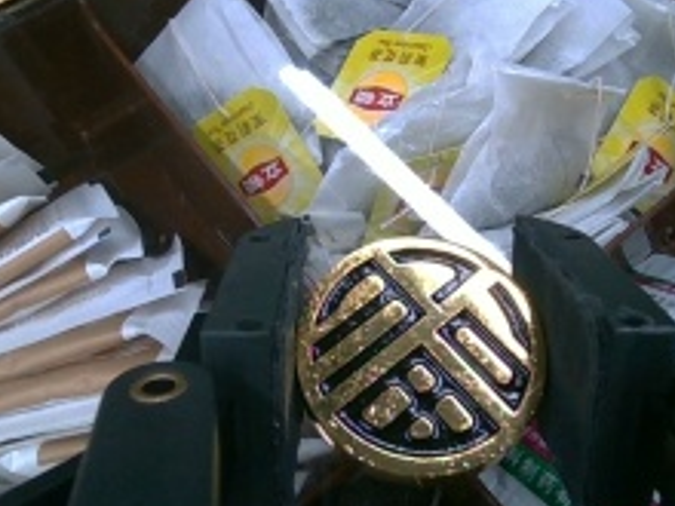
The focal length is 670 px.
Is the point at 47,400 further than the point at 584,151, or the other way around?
the point at 584,151

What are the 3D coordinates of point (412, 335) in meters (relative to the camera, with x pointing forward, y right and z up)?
(0.080, 0.009, -0.010)

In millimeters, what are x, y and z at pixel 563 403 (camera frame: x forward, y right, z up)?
(78, 26, -17)

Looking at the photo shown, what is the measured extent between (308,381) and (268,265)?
16 mm

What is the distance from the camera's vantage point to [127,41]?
0.173 meters

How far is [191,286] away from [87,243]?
0.99 inches

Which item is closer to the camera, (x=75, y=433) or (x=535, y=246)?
(x=535, y=246)

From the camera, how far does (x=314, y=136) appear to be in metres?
0.160

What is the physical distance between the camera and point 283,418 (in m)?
0.073

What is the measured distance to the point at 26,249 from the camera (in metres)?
0.148

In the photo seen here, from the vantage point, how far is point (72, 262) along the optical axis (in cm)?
14.8

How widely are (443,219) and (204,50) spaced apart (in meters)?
0.075

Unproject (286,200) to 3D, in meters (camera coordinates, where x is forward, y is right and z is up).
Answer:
(0.161, -0.012, 0.013)

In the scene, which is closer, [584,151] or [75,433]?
[75,433]

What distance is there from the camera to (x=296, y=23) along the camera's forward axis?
16.5cm

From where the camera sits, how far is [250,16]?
0.533 feet

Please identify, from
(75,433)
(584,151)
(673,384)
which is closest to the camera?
(673,384)

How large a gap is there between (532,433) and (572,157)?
0.201 ft

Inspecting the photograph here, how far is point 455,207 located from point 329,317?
0.068m

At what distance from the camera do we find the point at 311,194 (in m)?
0.158

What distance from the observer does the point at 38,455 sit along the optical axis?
0.099m

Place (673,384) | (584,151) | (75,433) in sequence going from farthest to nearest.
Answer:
(584,151), (75,433), (673,384)

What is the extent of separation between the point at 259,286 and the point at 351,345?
0.013 m
